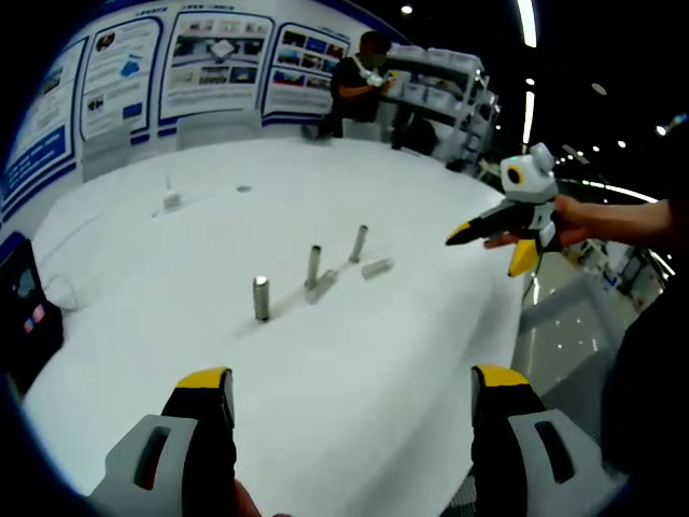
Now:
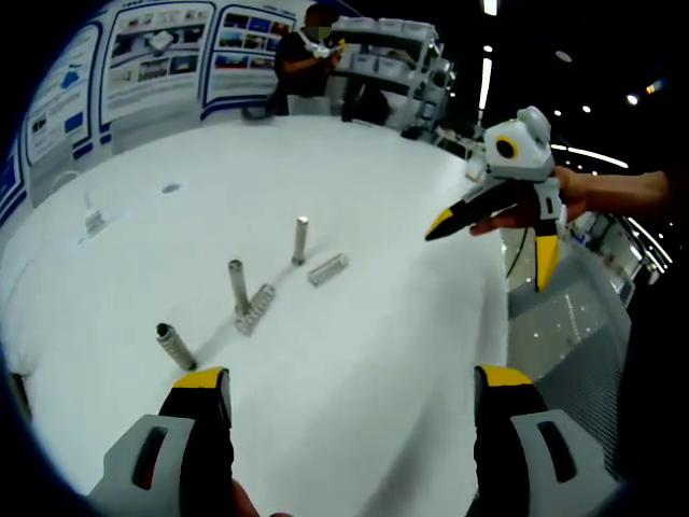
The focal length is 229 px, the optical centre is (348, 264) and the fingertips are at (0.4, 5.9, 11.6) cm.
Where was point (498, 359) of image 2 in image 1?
[506, 358]
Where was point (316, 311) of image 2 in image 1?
[366, 300]
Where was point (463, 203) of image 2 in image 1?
[479, 218]
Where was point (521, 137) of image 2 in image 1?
[526, 166]
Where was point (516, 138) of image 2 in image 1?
[521, 167]
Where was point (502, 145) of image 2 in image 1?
[511, 173]
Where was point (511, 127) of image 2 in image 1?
[520, 159]
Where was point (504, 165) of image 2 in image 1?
[513, 189]
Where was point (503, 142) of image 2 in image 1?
[512, 171]
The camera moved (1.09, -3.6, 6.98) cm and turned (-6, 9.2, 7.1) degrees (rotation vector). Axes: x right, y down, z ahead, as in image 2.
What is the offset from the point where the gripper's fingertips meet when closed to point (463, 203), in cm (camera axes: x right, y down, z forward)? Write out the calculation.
Same point in image 1: (479, 218)
Lens distortion: too large to triangulate
Depth ≈ 24.4 cm
Right of the camera ≈ 13.9 cm
Down from the camera ≈ -7.4 cm
From the fingertips = (right, down, depth) - fingertips = (13.9, -7.4, 24.4) - (0.4, 5.9, 11.6) = (13.5, -13.3, 12.8) cm
Between the fingers? no
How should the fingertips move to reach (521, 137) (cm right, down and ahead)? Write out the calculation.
Same point in image 1: (526, 166)
Lens distortion: too large to triangulate
Depth ≈ 15.0 cm
Right of the camera ≈ 17.1 cm
Down from the camera ≈ -12.5 cm
From the fingertips = (right, down, depth) - fingertips = (17.1, -12.5, 15.0) - (0.4, 5.9, 11.6) = (16.7, -18.4, 3.4) cm
Between the fingers? no
